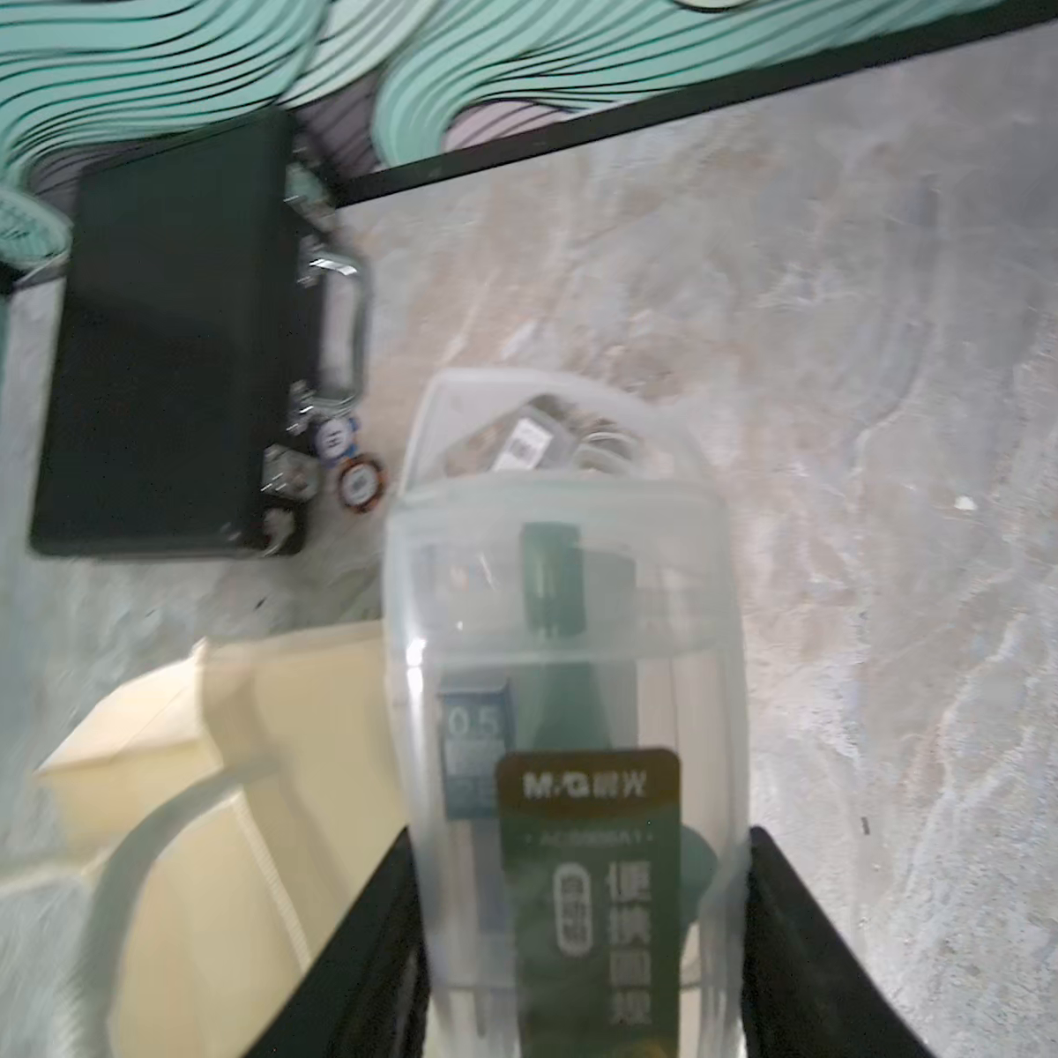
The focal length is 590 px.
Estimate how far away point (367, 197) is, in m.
0.49
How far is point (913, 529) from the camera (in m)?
0.32
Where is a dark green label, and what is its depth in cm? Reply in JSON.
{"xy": [587, 809], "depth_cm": 7.1}
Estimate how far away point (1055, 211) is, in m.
0.33
